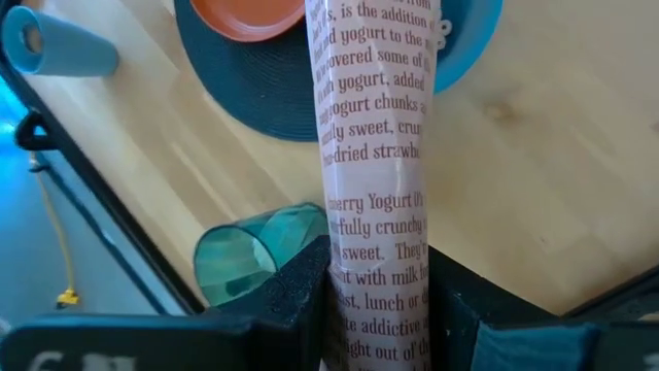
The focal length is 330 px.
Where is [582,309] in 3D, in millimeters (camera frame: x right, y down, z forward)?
(257, 124, 339)

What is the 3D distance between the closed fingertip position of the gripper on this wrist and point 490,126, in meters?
0.292

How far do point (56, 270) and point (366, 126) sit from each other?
2.748 metres

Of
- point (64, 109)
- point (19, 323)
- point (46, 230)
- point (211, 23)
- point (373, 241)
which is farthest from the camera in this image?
point (19, 323)

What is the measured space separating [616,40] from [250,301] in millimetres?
390

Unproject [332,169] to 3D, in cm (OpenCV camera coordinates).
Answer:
(0.0, -0.4, 7.5)

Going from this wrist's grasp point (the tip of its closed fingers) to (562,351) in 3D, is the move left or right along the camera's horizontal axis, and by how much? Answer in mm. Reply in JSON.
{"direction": "right", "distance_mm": 18}

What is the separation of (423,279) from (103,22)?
61.9 cm

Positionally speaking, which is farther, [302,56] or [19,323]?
[19,323]

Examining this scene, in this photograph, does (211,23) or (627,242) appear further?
(211,23)

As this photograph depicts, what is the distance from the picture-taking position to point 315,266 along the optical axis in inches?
3.18

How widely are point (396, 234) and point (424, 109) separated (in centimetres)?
3.0

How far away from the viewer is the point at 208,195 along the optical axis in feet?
1.589

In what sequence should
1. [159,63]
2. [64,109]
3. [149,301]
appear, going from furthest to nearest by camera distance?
[149,301], [64,109], [159,63]

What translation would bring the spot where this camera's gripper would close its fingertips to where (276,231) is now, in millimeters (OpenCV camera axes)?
(-62, 20, 198)

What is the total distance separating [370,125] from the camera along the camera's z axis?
7.2cm

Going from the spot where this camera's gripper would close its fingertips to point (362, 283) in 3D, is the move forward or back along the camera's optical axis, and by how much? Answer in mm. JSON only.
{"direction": "back", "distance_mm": 38}

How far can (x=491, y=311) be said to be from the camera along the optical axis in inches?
2.35

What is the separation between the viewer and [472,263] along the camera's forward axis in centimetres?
37.6

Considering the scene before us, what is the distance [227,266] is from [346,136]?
295 mm

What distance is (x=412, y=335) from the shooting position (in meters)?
0.071

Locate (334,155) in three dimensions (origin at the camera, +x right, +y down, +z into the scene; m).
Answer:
(0.000, -0.007, 0.074)

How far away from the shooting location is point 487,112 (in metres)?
0.342

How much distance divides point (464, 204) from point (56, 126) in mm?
656

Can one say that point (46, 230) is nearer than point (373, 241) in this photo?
No

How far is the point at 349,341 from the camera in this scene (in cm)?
7.3

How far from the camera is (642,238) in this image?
0.318m
